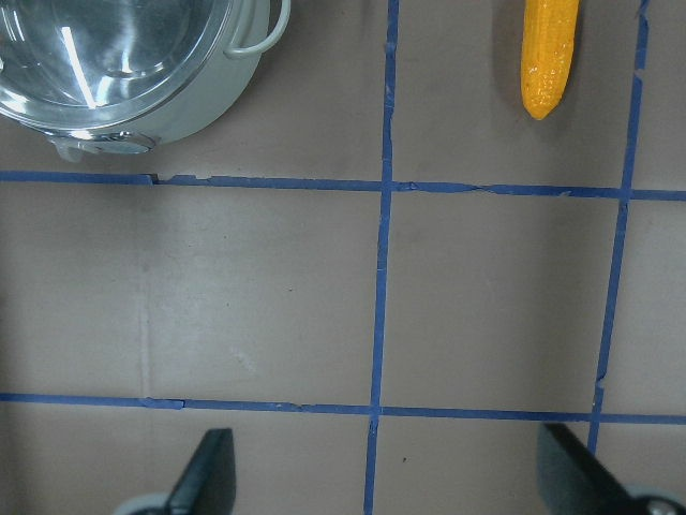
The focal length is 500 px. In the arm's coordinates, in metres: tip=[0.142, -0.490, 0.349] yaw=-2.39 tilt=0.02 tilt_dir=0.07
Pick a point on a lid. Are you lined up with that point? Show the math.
Lid: pixel (87, 63)
Where the gripper would land: (362, 279)
Error right in the picture ~ -0.223 m
Error up in the picture ~ 0.198 m
Picture right, in the arm's axes = (cos(yaw), sin(yaw)) = (cos(-2.39), sin(-2.39)) = (-0.731, -0.683)
Picture up, in the arm's axes = (-sin(yaw), cos(yaw)) = (0.683, -0.731)
Move = error right * picture right + error up * picture up = -0.223 * (-0.731, -0.683) + 0.198 * (0.683, -0.731) = (0.298, 0.008) m
New position = tip + move = (0.142, -0.490) + (0.298, 0.008) = (0.440, -0.482) m
Distance to move = sqrt(0.298**2 + 0.008**2) = 0.298 m
Lined up (within 0.02 m)? 0.298 >= 0.02, so no
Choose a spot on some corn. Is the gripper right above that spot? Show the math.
Corn: pixel (549, 18)
Where the gripper would land: (362, 279)
Error right in the picture ~ 0.166 m
Error up in the picture ~ 0.232 m
Picture right, in the arm's axes = (cos(yaw), sin(yaw)) = (cos(-2.39), sin(-2.39)) = (-0.731, -0.683)
Picture up, in the arm's axes = (-sin(yaw), cos(yaw)) = (0.683, -0.731)
Move = error right * picture right + error up * picture up = 0.166 * (-0.731, -0.683) + 0.232 * (0.683, -0.731) = (0.037, -0.283) m
New position = tip + move = (0.142, -0.490) + (0.037, -0.283) = (0.179, -0.773) m
Distance to move = sqrt(0.037**2 + (-0.283)**2) = 0.285 m
Lined up (within 0.02 m)? 0.285 >= 0.02, so no
